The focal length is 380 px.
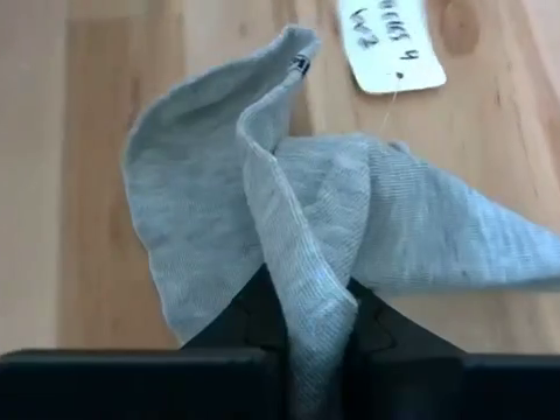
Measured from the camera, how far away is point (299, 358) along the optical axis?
71mm

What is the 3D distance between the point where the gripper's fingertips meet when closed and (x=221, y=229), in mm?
28

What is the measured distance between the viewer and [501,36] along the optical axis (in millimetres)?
155

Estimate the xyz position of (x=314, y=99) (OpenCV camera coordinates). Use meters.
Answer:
(0.012, -0.040, 0.138)

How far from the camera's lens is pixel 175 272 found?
113mm

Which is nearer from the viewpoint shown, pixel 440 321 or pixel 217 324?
pixel 217 324

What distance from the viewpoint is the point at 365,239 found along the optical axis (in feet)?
0.373

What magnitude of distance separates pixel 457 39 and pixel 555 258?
91 millimetres

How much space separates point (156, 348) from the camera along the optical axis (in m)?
0.109

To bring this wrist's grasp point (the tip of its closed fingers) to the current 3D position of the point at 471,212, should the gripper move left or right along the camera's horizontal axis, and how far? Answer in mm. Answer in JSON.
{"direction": "right", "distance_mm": 52}

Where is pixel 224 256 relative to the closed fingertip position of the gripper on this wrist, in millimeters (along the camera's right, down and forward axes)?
(-22, -6, 5)

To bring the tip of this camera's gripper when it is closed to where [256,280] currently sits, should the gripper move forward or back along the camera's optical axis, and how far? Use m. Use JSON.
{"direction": "back", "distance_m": 0.023}

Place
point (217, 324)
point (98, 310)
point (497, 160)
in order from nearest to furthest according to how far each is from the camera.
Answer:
point (217, 324), point (98, 310), point (497, 160)

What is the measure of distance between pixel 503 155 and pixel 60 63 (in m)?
0.162

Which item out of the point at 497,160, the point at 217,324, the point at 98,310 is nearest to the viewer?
the point at 217,324

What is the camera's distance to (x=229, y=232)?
0.117 meters

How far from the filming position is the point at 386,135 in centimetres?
13.6

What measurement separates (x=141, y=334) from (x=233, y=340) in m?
0.062

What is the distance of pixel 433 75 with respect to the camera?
14.4cm

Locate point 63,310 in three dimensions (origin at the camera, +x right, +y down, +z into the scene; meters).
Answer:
(-0.065, 0.030, 0.109)

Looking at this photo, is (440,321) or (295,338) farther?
(440,321)

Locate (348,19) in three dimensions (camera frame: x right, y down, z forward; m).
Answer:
(0.026, -0.074, 0.148)

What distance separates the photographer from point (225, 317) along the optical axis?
68 mm

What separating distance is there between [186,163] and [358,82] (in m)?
0.070

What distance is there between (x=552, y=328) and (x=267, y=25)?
0.473ft

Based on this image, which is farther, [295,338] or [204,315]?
[204,315]

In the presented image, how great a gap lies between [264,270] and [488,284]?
0.069m
